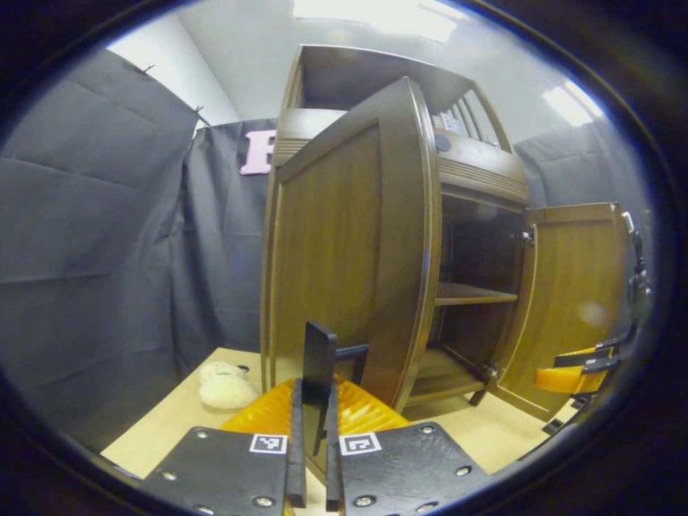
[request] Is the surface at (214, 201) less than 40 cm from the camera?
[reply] No
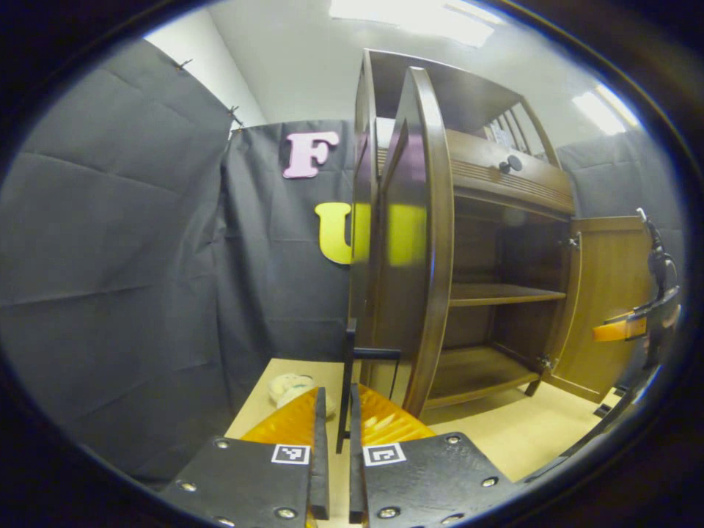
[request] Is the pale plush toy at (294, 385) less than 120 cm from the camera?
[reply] Yes
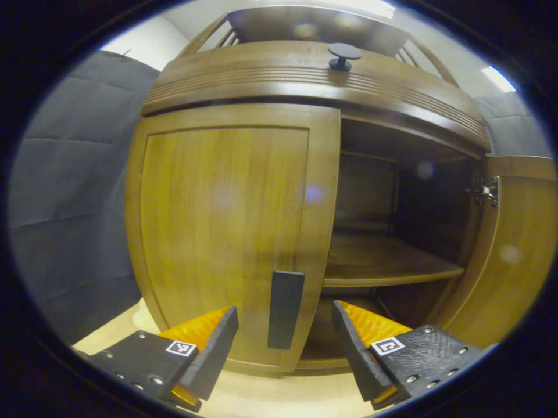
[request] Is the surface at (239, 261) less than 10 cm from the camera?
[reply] No
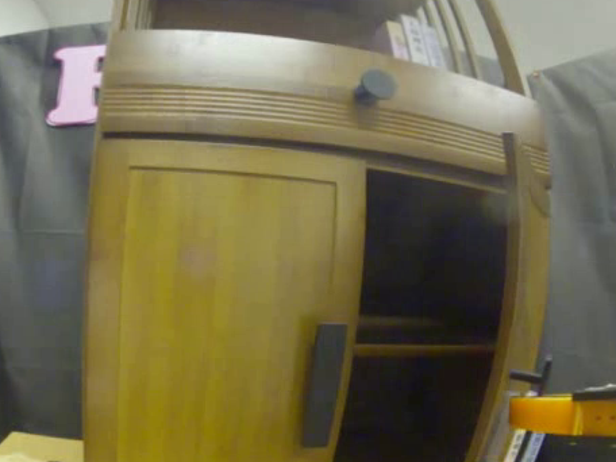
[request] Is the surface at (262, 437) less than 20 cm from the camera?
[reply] No
